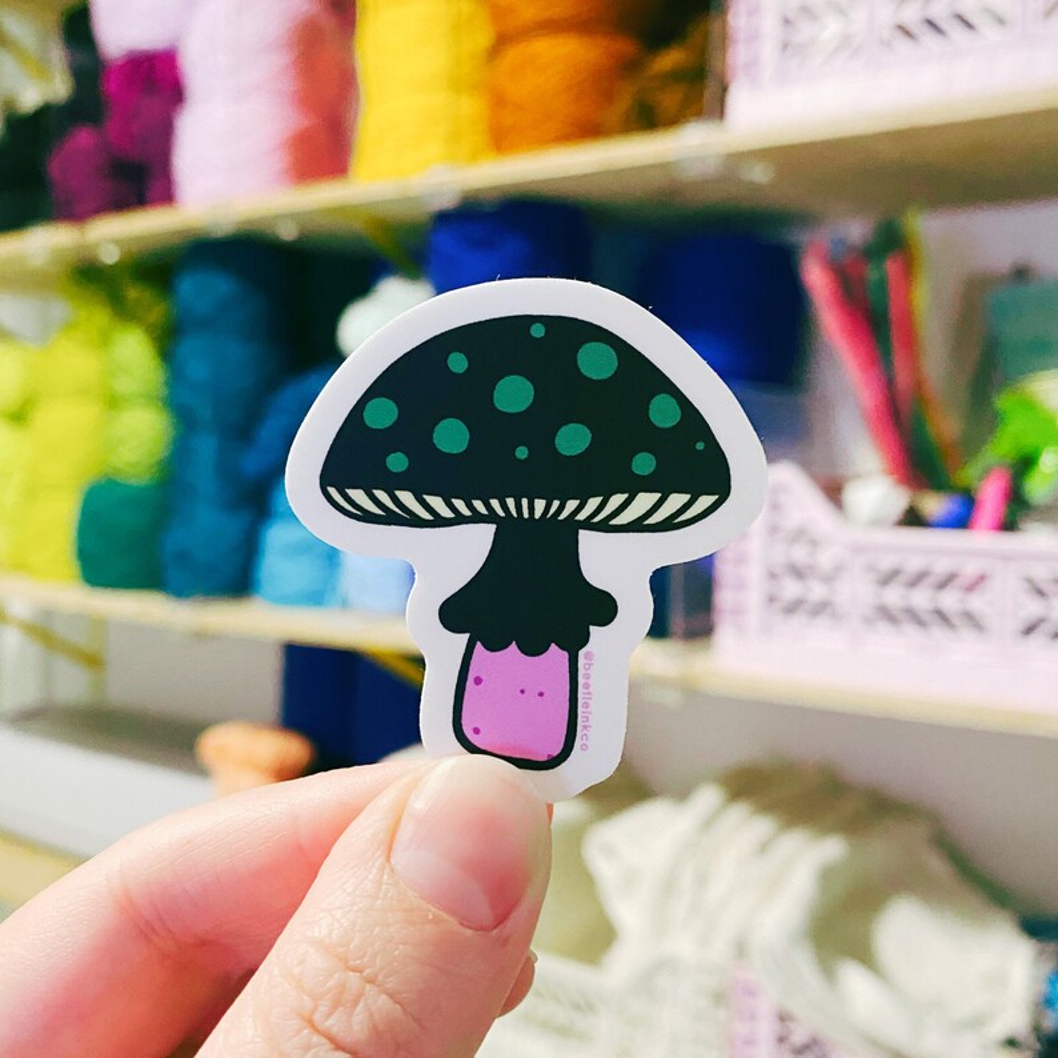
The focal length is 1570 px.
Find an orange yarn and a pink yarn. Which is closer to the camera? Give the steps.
Orange yarn: at (556, 87), depth ≈ 90.8 cm
Pink yarn: at (141, 107), depth ≈ 106.9 cm
Depths: 90.8 < 106.9
Closer to the camera: orange yarn
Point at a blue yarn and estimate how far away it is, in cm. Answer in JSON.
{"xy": [508, 244], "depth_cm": 90.9}
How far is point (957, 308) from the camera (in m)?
0.945
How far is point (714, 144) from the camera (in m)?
0.847
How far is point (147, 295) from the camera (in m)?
1.095
